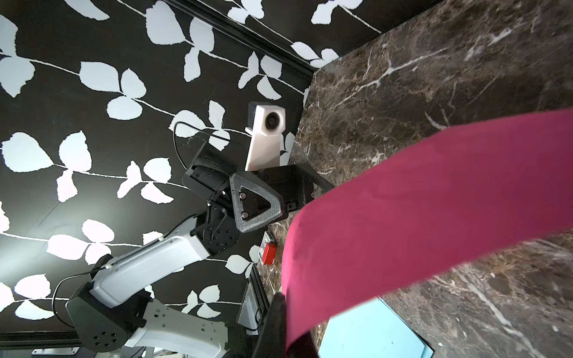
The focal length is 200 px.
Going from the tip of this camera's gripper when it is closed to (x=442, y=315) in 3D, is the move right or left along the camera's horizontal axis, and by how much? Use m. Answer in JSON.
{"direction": "right", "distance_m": 0.179}

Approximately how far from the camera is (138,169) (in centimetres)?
62.4

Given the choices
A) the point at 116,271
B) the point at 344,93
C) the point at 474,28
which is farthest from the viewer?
the point at 344,93

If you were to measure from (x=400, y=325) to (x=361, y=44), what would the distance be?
0.570 metres

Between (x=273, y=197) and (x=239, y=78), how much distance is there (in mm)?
600

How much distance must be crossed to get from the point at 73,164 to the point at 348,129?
753 mm

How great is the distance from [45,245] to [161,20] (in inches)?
27.32

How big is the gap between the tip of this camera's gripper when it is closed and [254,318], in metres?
0.687

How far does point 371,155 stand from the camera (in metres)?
0.374

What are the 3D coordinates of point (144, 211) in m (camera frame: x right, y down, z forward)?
(-0.450, 0.083, 0.653)

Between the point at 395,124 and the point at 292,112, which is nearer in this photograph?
the point at 395,124

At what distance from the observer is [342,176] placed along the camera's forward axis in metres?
0.438

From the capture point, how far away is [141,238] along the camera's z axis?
666 mm

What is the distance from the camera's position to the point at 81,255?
61.8 centimetres

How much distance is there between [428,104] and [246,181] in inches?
11.38

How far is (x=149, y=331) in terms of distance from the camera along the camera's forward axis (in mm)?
376

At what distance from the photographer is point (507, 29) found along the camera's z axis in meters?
0.231

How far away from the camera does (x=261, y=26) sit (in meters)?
0.580

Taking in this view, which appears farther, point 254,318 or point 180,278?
point 180,278

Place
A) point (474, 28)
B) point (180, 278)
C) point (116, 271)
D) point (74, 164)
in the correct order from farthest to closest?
point (180, 278), point (74, 164), point (116, 271), point (474, 28)

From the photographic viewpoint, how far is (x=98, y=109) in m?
0.563

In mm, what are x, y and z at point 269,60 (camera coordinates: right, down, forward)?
(-46, -392, 687)

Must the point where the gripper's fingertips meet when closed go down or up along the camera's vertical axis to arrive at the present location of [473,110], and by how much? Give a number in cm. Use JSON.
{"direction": "up", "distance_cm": 13.4}

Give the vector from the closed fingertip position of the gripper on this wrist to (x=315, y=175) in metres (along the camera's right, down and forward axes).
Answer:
(0.039, -0.060, 0.151)

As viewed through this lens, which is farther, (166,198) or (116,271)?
(166,198)

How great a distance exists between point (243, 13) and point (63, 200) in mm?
713

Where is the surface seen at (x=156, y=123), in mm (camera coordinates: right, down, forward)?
(-389, -174, 616)
